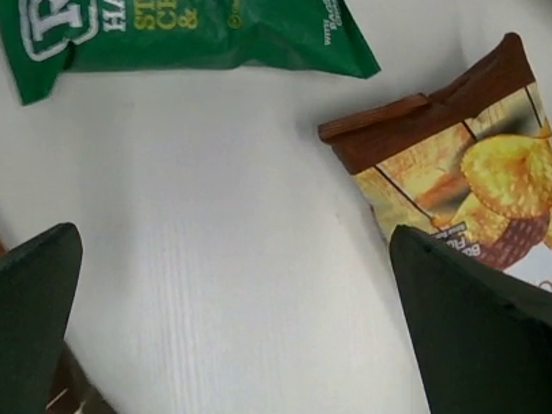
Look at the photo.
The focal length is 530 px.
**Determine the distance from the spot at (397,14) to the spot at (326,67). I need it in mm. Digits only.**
116

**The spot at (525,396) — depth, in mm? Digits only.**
86

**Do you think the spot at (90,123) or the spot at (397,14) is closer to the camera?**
spot at (90,123)

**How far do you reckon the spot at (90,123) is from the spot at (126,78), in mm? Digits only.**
39

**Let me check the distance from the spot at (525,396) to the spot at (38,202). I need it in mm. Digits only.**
304

